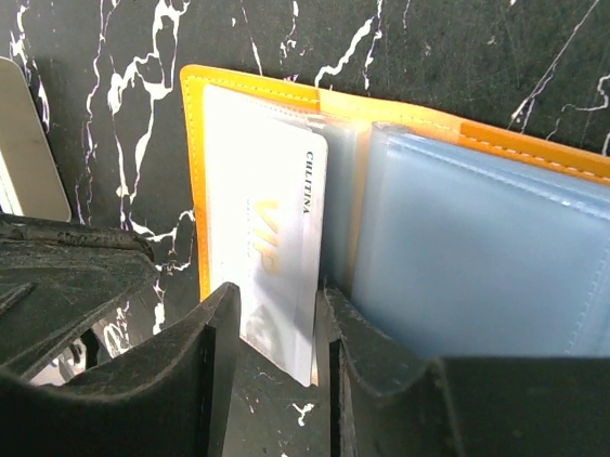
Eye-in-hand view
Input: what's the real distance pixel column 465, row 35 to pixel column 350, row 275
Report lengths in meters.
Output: 0.068 m
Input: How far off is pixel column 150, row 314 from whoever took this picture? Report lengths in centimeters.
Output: 25.4 cm
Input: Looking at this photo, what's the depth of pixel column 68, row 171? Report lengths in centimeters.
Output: 27.2 cm
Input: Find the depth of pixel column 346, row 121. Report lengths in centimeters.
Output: 12.6 cm
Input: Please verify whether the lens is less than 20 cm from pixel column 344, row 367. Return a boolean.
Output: True
